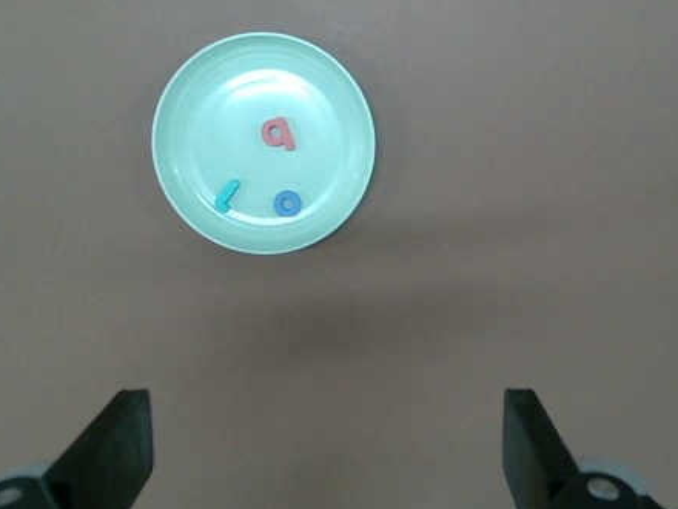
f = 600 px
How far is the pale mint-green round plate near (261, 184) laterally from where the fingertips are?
Estimate: 3.5 in left.
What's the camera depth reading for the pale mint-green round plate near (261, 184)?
Roughly 21.9 in.
